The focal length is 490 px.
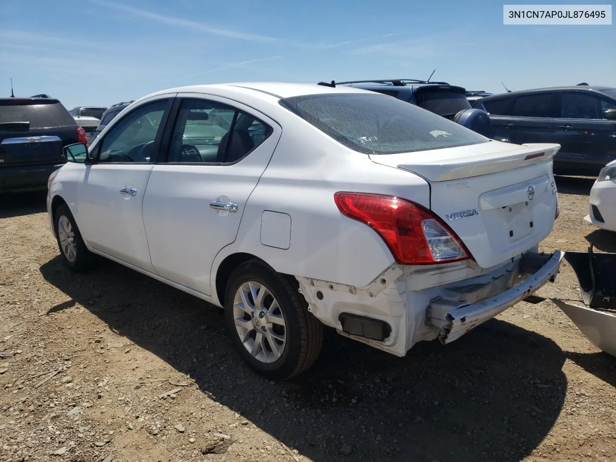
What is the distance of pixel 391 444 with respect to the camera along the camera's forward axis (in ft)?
8.08

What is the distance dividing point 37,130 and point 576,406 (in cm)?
796

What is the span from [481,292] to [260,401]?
4.49ft

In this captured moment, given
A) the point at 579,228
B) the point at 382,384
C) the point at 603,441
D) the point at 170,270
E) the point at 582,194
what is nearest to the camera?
the point at 603,441

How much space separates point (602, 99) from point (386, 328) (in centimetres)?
797

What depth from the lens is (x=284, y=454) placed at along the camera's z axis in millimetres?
2439

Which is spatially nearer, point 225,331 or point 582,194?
point 225,331

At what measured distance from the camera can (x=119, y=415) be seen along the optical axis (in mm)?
2773

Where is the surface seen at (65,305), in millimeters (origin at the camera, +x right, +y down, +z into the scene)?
(-2058, 630, 4191)

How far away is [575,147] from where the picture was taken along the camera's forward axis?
8453 millimetres

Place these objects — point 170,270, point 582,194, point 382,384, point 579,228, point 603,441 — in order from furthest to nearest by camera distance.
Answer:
point 582,194 > point 579,228 > point 170,270 > point 382,384 > point 603,441

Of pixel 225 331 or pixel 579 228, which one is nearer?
pixel 225 331

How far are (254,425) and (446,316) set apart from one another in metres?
1.19

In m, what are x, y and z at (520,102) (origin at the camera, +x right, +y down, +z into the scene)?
(3.95, -2.39, 9.20)

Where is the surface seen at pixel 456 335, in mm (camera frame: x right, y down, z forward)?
(710, 497, 2357)

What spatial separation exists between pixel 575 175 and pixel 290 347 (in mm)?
8136

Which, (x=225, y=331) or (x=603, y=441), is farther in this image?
(x=225, y=331)

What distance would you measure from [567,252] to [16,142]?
296 inches

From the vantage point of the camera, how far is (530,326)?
142 inches

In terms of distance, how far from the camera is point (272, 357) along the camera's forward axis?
2922 mm

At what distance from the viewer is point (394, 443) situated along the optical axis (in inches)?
97.2

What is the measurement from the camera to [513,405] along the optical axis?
107 inches

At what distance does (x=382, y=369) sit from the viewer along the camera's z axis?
3.11m
